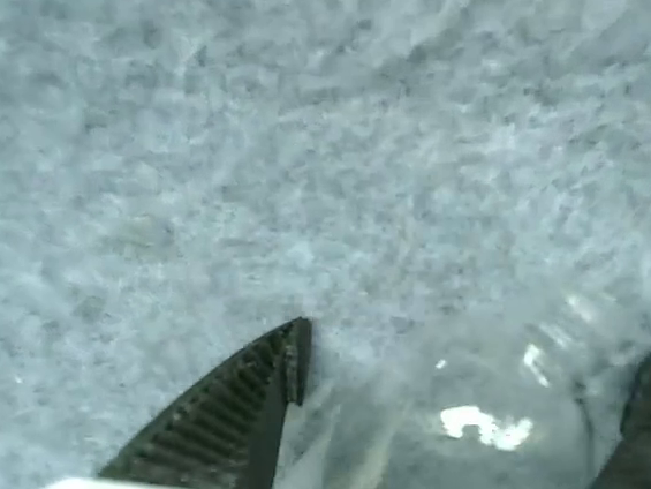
Tell me: the bottle at (478, 434) or the surface at (578, 73), which is nearer the camera? Return JSON.
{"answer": "surface at (578, 73)"}
Tell me: the surface at (411, 25) or the surface at (47, 200), which is nearer the camera? Return JSON.
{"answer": "surface at (411, 25)"}
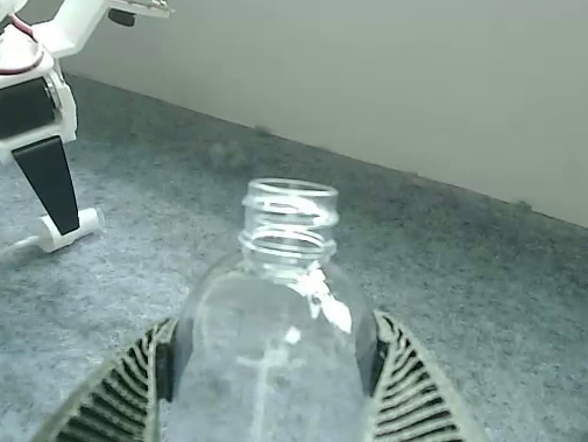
Tell me: the surface at (410, 308) or the surface at (544, 209), which is nearer the camera? Return JSON.
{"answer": "surface at (410, 308)"}
Tell me: the surface at (581, 207) or the surface at (463, 349), which is nearer the camera? Return JSON.
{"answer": "surface at (463, 349)"}
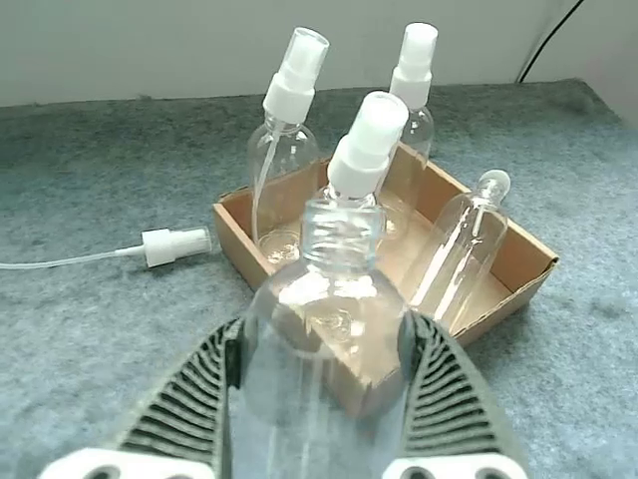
Tell me: the bottle at (319, 359) or the surface at (493, 248), which is nearer the camera? Return JSON.
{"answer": "bottle at (319, 359)"}
Tell me: the surface at (478, 126) or the surface at (154, 357), which is nearer the camera? Return JSON.
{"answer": "surface at (154, 357)"}
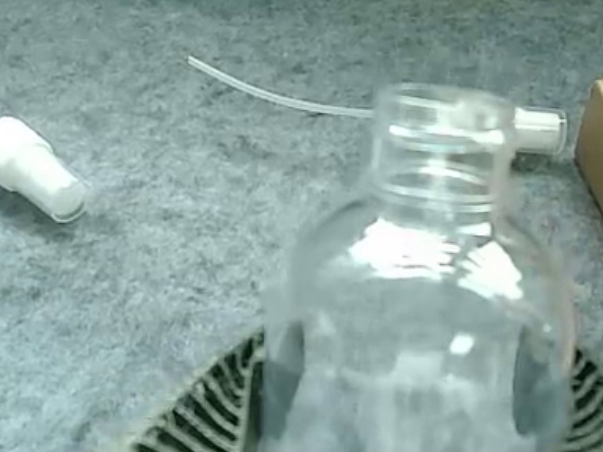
Tell me: the surface at (27, 297) or the surface at (501, 47), which is nearer the camera? Return JSON.
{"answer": "surface at (27, 297)"}
